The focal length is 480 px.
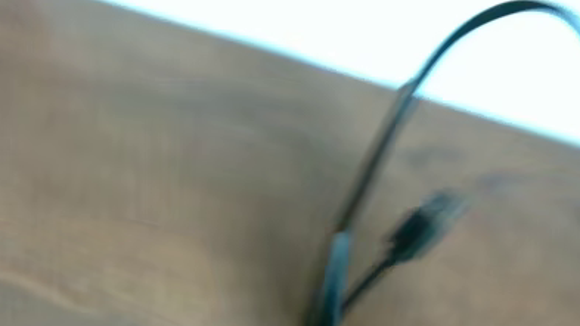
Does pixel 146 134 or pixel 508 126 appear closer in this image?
pixel 146 134

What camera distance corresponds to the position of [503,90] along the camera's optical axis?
0.537 meters

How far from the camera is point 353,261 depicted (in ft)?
1.501

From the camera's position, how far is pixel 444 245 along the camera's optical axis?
1.566 feet

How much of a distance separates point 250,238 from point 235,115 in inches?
5.85

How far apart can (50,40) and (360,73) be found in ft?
1.194

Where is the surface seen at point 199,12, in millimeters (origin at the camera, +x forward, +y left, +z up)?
(586, 106, 177)

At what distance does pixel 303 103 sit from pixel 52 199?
0.922 ft

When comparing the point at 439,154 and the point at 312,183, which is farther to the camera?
the point at 439,154

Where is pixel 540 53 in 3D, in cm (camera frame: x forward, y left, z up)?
(48.7, -25.5, 11.1)

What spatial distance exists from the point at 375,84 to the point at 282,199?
0.650 ft

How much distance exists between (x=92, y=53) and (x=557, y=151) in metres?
0.556

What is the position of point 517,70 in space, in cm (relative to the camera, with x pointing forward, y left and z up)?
(51.0, -24.2, 9.8)

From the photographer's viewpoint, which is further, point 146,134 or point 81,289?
point 146,134

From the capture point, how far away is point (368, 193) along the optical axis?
501 millimetres

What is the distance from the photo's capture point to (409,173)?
1.709 ft

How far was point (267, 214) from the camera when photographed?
0.478 m

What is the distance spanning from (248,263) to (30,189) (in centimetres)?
22.4

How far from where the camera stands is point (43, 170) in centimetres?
48.1

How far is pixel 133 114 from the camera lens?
0.528 metres

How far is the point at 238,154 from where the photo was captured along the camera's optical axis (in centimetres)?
51.3

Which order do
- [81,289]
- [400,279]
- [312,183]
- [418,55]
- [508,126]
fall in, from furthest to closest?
[508,126]
[418,55]
[312,183]
[400,279]
[81,289]

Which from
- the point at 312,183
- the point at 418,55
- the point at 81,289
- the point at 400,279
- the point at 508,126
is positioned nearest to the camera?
the point at 81,289
